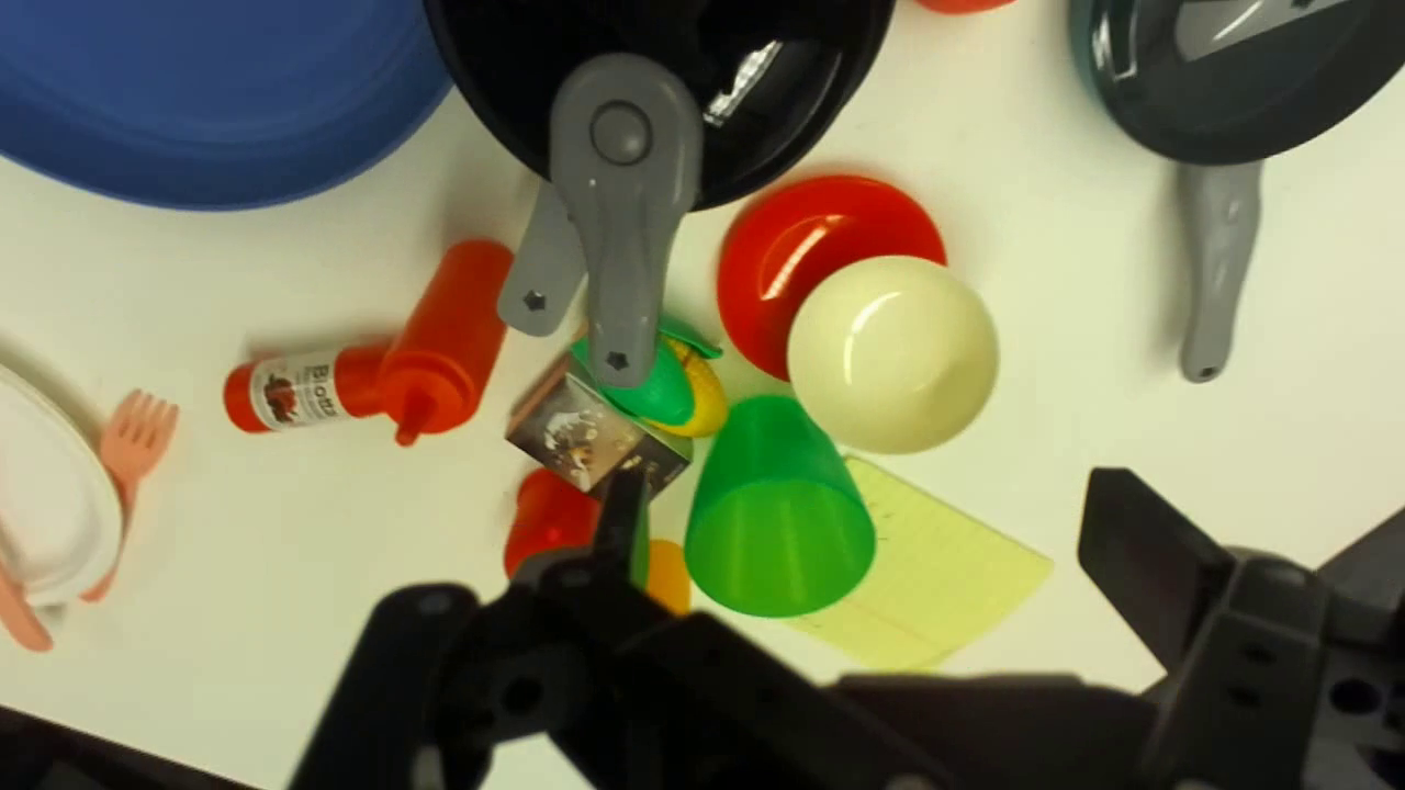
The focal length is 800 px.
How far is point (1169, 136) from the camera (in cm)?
28.6
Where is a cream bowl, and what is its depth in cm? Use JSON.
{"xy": [895, 353], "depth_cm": 33.5}
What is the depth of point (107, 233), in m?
0.337
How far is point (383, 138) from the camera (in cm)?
28.3
